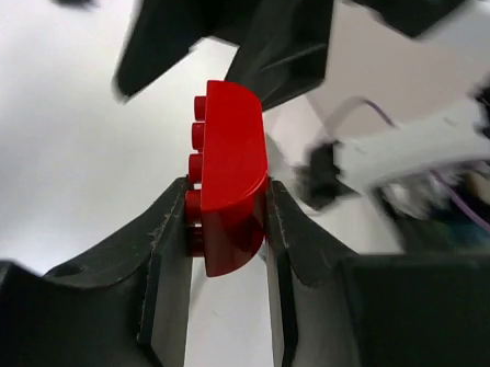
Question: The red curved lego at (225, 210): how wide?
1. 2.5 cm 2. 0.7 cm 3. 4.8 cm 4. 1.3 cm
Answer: 1

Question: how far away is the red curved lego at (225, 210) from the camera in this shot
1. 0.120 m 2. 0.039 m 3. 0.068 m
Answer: 1

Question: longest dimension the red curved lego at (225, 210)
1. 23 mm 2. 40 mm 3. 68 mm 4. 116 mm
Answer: 3

